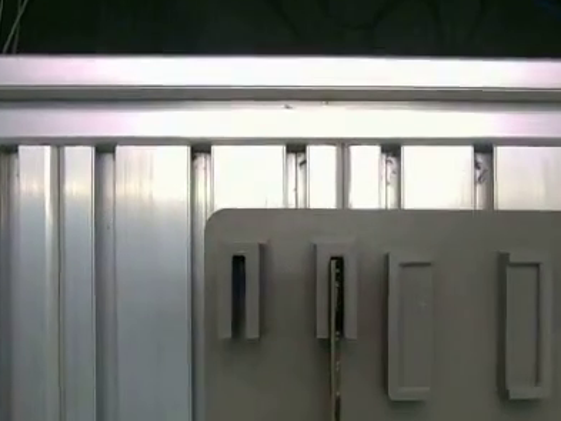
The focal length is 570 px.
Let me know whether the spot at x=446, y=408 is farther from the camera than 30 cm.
no
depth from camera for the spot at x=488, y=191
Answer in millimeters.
It's roughly 237 mm from the lens.
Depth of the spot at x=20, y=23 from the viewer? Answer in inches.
44.0 in.
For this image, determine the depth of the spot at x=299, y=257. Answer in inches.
Looks like 9.0 in.
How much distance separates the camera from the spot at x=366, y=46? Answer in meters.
Its depth is about 1.088 m.
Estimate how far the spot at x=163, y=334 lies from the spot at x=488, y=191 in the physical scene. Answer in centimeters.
roughly 15.0 cm
